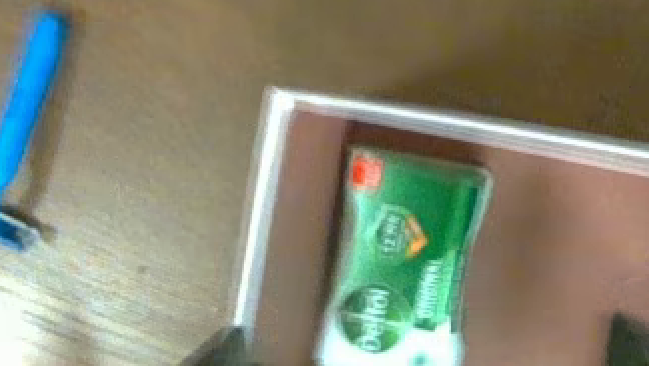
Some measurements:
(1) checking depth order, pixel 22,115 or pixel 594,85 nearer the camera? Reply in plain English.
Solution: Pixel 594,85 is closest.
(2) distance from camera to pixel 92,277? Round it. Reply in plain English.
Solution: Its depth is about 34 centimetres.
(3) Measure the straight-line distance from pixel 92,277 to pixel 22,115. Round it. Reply in plain English.
Solution: ~9 centimetres
(4) distance from camera to pixel 538,349? Round it. Reply in plain English.
Solution: It's 27 centimetres away.
(5) Which object, pixel 464,73 or pixel 106,73, has more distance to the camera? Reply in plain English.
Solution: Pixel 106,73 is the more distant one.
(6) how far away is pixel 106,73 from pixel 538,349
Round it. Reply in plain English.
Solution: About 24 centimetres, straight-line.
(7) Camera-to-pixel 328,283 range? Round it. Reply in plain English.
Solution: It's about 30 centimetres away.
